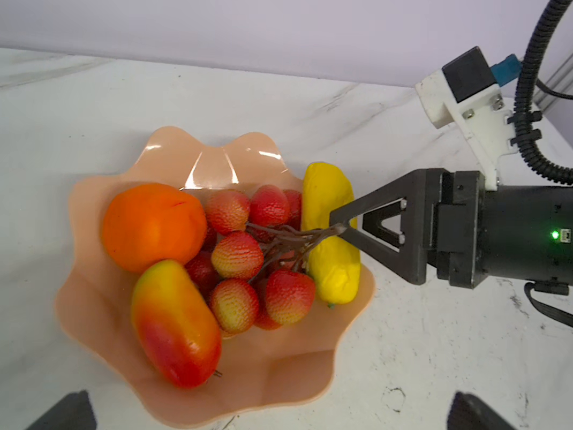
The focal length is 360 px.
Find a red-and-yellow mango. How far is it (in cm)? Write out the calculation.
Position in the image: (175, 323)
Edges: (142, 273), (206, 381)
Apparent size = √((206 − 142)² + (381 − 273)²) = 126 px
True size ≈ 7.9 cm
Depth = focal length × true size / apparent size = 360 × 7.9 / 126 = 22.6 cm
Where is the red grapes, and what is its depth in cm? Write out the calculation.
Position in the image: (242, 256)
Edges: (226, 336), (285, 190)
Apparent size = √((285 − 226)² + (336 − 190)²) = 157 px
True size ≈ 12.3 cm
Depth = focal length × true size / apparent size = 360 × 12.3 / 157 = 28.2 cm
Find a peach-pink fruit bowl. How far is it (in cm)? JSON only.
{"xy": [270, 383], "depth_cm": 26.5}
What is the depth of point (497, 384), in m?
0.361
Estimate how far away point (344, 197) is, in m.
0.313
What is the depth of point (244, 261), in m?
0.276
